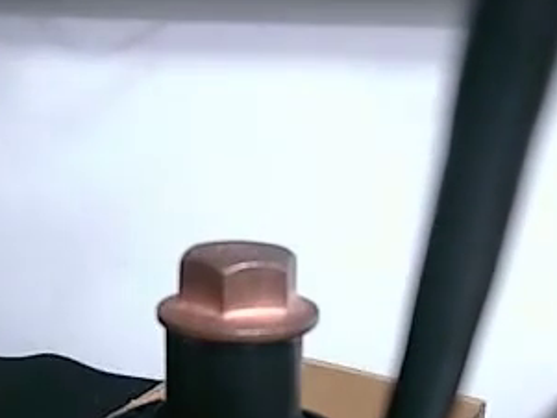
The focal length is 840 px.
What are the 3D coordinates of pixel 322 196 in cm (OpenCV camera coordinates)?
(2.6, -0.7, 49.3)

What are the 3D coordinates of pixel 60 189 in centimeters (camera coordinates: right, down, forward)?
(-13.9, -1.2, 53.4)

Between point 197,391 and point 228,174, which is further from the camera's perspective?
point 228,174

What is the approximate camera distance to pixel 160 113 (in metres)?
0.508

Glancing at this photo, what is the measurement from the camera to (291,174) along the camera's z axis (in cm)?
49.6

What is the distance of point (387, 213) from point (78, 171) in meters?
0.194

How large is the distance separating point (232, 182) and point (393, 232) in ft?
0.328

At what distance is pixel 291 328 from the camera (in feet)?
0.359

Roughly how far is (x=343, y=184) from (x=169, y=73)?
0.398 ft

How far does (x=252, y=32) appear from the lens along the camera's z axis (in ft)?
1.592

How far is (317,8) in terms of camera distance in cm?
47.4

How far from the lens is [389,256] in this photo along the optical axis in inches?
19.27

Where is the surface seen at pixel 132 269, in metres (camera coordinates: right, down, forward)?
(-0.093, 0.038, 0.533)

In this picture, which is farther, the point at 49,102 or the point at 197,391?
the point at 49,102

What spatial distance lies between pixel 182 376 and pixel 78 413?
1.349 feet

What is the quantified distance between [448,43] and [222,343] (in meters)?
0.381

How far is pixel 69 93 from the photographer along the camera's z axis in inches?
20.43

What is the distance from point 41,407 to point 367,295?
8.28 inches

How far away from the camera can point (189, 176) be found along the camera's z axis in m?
0.511

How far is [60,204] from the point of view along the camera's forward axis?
53.5 cm
